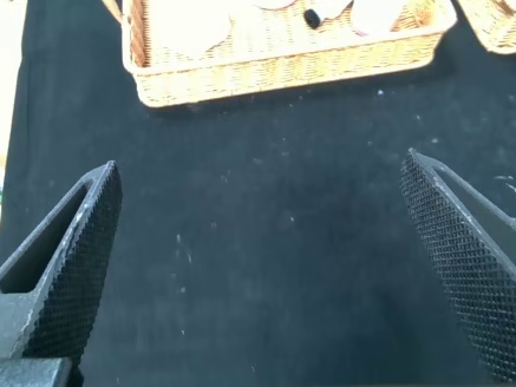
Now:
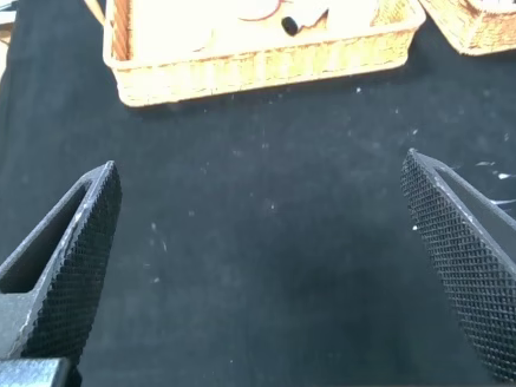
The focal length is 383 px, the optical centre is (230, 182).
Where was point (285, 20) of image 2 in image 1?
[307, 13]
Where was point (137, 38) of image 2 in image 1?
[154, 28]
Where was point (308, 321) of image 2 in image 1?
[323, 334]
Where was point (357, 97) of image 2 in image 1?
[378, 100]
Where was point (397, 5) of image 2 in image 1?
[426, 0]
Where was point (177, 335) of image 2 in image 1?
[203, 344]
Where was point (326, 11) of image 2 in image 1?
[351, 2]
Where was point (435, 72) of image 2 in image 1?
[460, 73]
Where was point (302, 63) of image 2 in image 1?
[324, 65]
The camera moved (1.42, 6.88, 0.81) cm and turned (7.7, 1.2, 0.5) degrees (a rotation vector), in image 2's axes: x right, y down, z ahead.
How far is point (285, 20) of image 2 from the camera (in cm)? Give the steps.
Match in image 1: (307, 13)
Lens distortion: small
Corrected for the turn = (307, 13) rotated by (-7.7, -1.2, -0.5) degrees = (294, 71)
Shift in y = 71 - 20 = 51 px
Pixels from centre = 71 - 182 = -111 px
Depth = (focal length · move down - pixels from centre · move ahead) / shift = (383 · 6.88 - (-111) · 0.81) / 51 = (2635.04 - (-89.91)) / 51 = 2724.95 / 51 = 53.4 cm
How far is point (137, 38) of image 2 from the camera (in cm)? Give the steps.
Match in image 1: (154, 28)
Lens distortion: small
Corrected for the turn = (154, 28) rotated by (-7.7, -1.2, -0.5) degrees = (148, 85)
Shift in y = 85 - 38 = 47 px
Pixels from centre = 85 - 182 = -97 px
Depth = (focal length · move down - pixels from centre · move ahead) / shift = (383 · 6.88 - (-97) · 0.81) / 47 = (2635.04 - (-78.57)) / 47 = 2713.61 / 47 = 57.7 cm
